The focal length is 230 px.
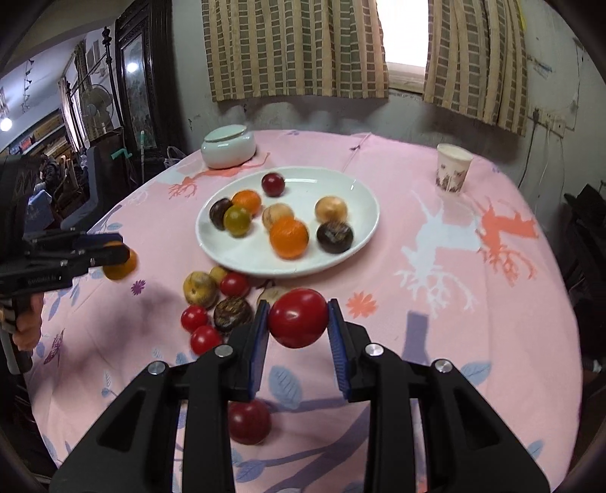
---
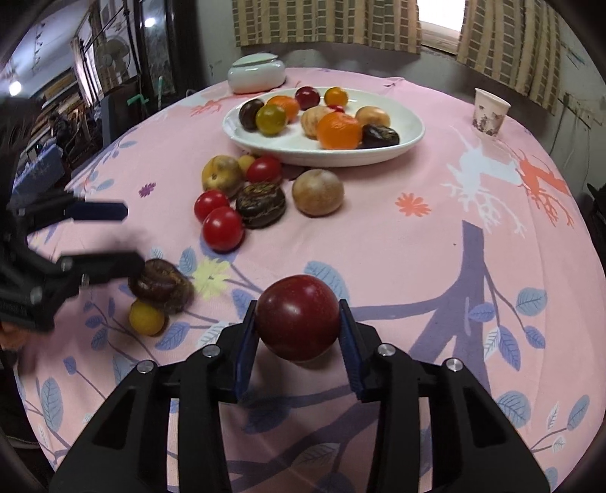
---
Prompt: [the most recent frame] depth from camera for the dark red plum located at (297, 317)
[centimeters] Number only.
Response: 9

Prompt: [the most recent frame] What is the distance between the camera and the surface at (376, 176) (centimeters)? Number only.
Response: 21

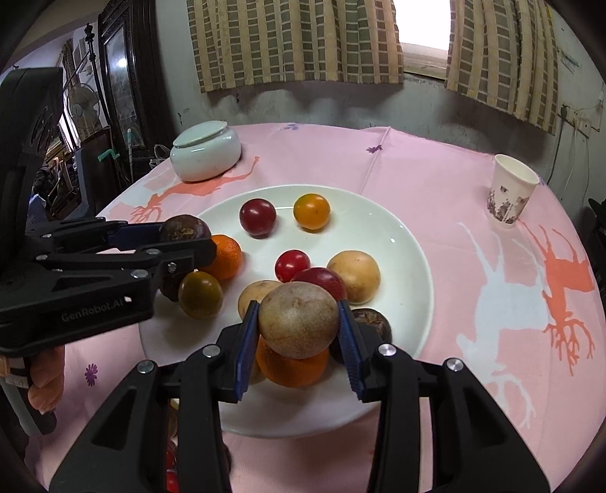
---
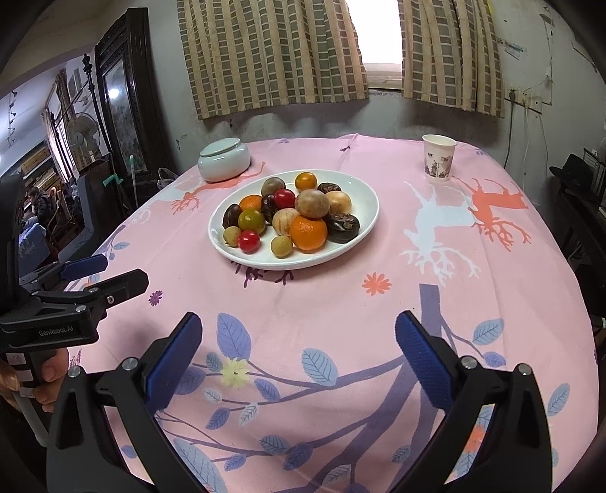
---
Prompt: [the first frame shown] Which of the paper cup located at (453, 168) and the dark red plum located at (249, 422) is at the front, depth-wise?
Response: dark red plum

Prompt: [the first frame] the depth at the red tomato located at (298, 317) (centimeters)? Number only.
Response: 11

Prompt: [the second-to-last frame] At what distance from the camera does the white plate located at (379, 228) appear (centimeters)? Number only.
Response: 22

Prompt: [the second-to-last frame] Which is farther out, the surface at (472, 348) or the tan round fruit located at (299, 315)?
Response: surface at (472, 348)

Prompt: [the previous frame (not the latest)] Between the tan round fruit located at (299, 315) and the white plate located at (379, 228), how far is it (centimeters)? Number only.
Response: 15

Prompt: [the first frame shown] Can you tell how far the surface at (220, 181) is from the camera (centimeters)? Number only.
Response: 46

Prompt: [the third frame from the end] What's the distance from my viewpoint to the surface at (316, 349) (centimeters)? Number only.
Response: 10

